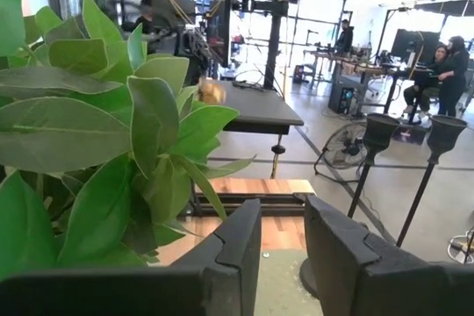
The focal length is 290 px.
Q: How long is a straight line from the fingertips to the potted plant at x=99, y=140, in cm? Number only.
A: 6.7
